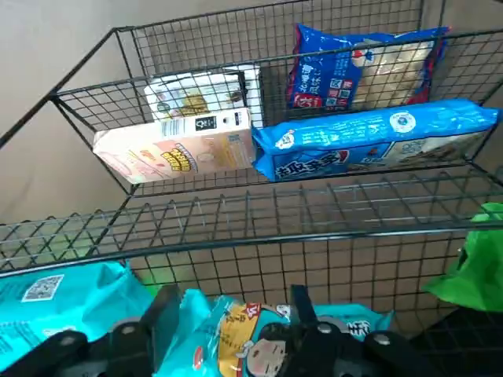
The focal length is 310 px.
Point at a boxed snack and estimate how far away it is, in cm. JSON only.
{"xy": [207, 143], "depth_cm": 29.8}
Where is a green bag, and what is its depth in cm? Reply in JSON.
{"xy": [472, 283], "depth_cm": 13.7}
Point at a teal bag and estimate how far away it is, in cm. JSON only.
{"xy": [84, 298], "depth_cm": 16.4}
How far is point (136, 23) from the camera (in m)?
0.424
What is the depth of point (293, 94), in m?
0.426
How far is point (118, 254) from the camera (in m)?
0.142
